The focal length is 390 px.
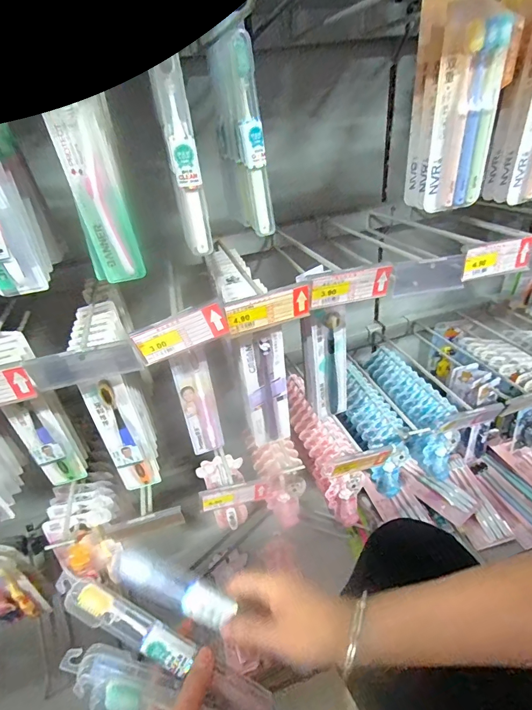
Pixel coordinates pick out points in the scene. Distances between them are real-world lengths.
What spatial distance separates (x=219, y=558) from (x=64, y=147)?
77.7 centimetres

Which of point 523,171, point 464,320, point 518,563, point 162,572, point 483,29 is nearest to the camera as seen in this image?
point 518,563

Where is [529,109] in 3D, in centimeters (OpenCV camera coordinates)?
(30.9, -28.8, 46.3)

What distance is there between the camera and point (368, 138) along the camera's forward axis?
0.736 metres

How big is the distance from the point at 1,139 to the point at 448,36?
474mm

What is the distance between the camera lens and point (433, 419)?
2.430 ft

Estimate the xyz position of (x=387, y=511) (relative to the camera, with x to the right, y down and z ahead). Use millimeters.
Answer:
(267, 344, 869)

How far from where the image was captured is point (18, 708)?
2.356 feet

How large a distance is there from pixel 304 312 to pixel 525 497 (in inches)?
29.98

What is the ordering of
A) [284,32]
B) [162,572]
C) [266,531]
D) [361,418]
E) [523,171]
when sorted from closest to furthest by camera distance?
[162,572] < [523,171] < [284,32] < [361,418] < [266,531]

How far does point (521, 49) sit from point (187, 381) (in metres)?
0.555

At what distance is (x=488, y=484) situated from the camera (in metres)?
0.898

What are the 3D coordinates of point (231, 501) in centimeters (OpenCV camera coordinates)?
(-5.0, 21.2, 57.4)

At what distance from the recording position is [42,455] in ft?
1.768

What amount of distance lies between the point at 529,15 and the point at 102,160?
480 mm

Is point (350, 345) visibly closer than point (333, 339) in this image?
No

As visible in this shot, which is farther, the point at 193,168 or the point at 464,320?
the point at 464,320

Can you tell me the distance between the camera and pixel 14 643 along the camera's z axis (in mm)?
765

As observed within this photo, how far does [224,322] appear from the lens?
1.375 ft

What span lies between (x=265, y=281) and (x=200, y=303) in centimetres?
14.6

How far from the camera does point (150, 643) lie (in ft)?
1.082

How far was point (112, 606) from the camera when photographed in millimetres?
341
